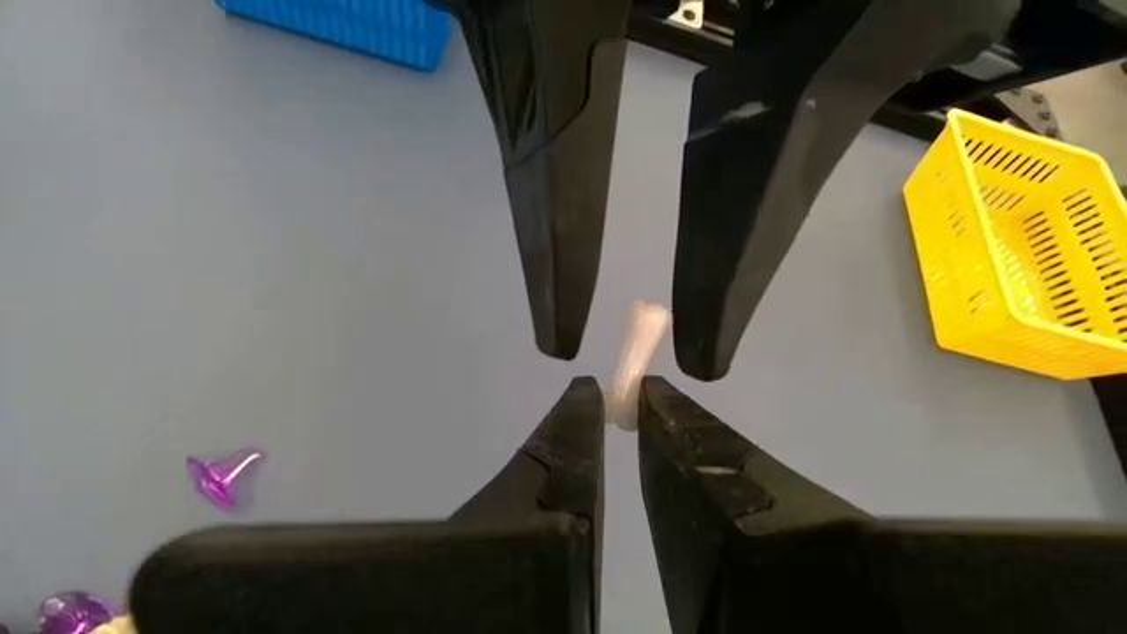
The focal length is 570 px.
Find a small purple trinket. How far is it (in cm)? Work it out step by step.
Position in the image: (217, 474)
Edge pixels: (225, 458), (233, 510)
Span in the image = sqrt((233 - 225)**2 + (510 - 458)**2) = 53 px
True span ~ 2.0 cm
Distance from the camera = focal length * true span / span in the image = 570 * 2.0 / 53 = 21.5 cm
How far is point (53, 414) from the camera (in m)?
0.21
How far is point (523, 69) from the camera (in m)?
0.10
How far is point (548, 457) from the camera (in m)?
0.07
